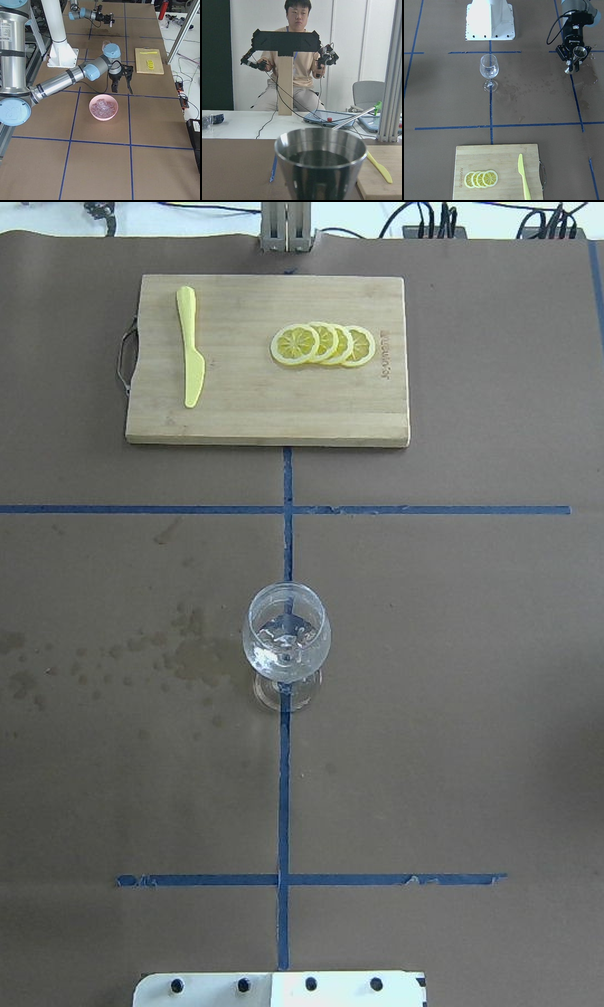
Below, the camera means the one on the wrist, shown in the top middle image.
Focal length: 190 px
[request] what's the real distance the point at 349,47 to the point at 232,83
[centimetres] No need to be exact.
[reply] roughly 157 centimetres
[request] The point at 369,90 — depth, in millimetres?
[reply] roughly 2224 millimetres
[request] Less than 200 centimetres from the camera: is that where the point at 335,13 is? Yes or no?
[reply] no
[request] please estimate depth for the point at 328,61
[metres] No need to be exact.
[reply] roughly 1.31 metres
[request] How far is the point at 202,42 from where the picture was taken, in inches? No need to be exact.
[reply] roughly 91 inches
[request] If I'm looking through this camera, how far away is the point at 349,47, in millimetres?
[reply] roughly 2541 millimetres
